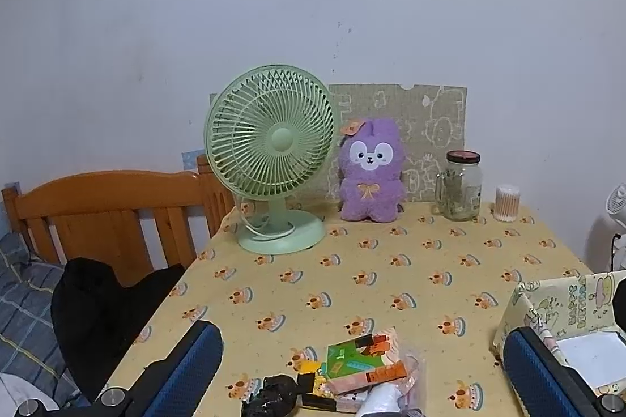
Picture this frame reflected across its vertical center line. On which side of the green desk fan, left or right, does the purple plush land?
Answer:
left
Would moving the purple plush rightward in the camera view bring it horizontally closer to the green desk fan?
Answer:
no
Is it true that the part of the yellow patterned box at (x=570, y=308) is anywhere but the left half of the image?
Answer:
yes
